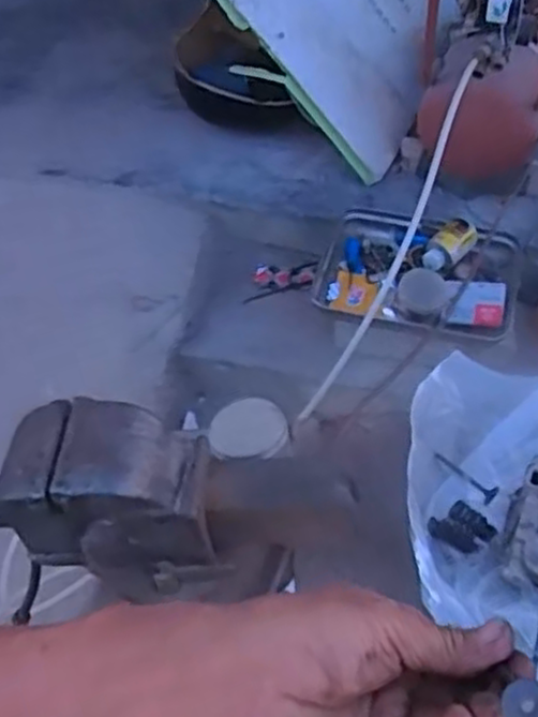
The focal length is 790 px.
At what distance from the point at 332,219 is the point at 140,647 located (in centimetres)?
126.5

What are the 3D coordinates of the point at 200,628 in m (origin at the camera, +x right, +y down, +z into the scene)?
(-0.028, 0.113, 0.341)

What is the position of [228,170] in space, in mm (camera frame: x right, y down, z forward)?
(-79, -369, 1530)

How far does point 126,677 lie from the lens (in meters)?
0.334

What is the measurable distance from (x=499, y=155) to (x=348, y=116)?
30.5cm

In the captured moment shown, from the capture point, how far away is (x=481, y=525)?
0.781 metres

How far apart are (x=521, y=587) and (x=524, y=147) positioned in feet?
3.116

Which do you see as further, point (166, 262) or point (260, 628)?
point (166, 262)

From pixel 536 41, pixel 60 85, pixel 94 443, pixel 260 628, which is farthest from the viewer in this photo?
pixel 60 85

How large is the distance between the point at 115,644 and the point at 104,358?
1192 mm

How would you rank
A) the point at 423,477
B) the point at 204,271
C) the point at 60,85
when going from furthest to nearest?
the point at 60,85
the point at 204,271
the point at 423,477

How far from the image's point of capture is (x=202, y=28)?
5.536 feet

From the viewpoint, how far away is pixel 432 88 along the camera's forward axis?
1410 mm

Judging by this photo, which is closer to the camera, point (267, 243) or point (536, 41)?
point (536, 41)

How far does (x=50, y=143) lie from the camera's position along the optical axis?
166.6cm

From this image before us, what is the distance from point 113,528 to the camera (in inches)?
28.01

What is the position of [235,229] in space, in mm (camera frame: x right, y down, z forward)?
(-67, -257, 1560)

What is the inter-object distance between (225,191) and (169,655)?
49.99 inches

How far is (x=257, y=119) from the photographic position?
1.598 meters

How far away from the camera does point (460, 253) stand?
1382 mm

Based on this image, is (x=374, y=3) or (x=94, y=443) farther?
(x=374, y=3)

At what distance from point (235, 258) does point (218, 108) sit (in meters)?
0.330

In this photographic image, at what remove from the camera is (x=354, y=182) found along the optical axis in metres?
1.578
